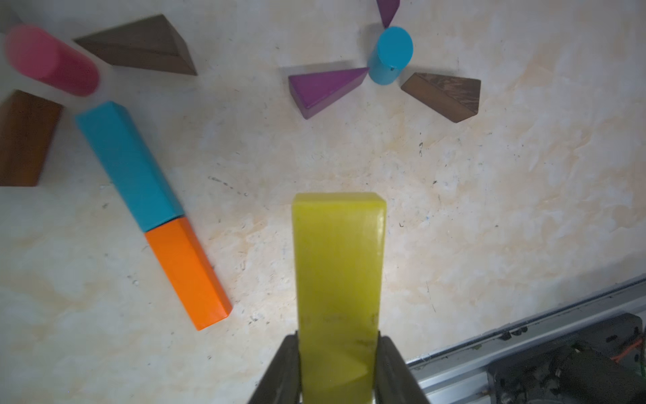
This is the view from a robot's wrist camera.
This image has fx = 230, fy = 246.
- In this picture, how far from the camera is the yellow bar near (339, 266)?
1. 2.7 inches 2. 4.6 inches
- 1.
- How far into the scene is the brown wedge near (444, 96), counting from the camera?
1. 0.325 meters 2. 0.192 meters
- 2.
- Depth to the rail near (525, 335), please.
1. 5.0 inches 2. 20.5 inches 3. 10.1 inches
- 3.
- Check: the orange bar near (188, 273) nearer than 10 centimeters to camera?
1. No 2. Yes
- 1.
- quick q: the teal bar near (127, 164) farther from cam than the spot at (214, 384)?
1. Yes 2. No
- 2.
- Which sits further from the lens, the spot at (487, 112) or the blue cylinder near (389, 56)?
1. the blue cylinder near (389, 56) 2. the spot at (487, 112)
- 2.
